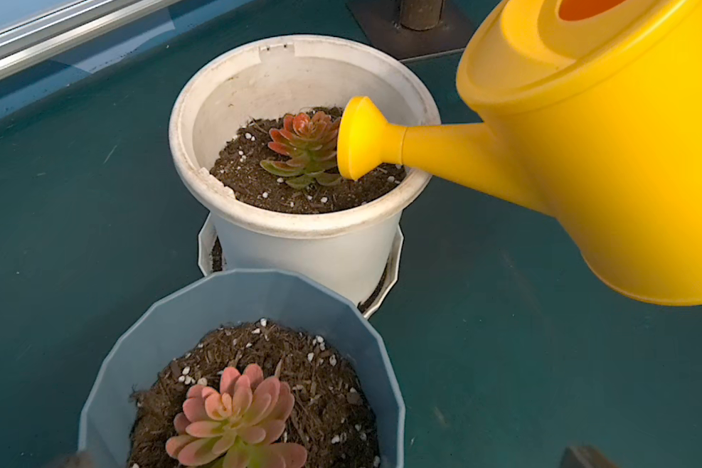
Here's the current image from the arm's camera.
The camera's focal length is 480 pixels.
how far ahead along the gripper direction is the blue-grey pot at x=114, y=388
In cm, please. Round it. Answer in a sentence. The forward distance from the fingertips along the gripper's pointing direction to the blue-grey pot at x=114, y=388 is 9 cm.
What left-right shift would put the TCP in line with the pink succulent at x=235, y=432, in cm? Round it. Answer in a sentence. Lining my fingers up with the pink succulent at x=235, y=432 takes a sideways move of 4 cm to the left.
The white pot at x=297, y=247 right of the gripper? Nope.
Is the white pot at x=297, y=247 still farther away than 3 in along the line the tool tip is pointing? Yep.
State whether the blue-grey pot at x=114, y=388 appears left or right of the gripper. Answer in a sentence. With the gripper as reference, the blue-grey pot at x=114, y=388 sits to the left.
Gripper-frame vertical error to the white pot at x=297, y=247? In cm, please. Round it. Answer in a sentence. The gripper's vertical error to the white pot at x=297, y=247, expressed in its own frame, is 6 cm down.
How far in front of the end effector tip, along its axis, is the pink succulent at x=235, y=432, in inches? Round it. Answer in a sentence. The gripper's remaining advance to be level with the pink succulent at x=235, y=432 is 3 in.
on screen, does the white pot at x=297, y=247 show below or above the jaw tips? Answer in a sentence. The white pot at x=297, y=247 appears above the jaw tips in the picture.
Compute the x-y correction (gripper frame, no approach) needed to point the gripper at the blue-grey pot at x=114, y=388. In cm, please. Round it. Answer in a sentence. To center the blue-grey pot at x=114, y=388 on the tool axis, the gripper moves 10 cm to the left and 9 cm down.
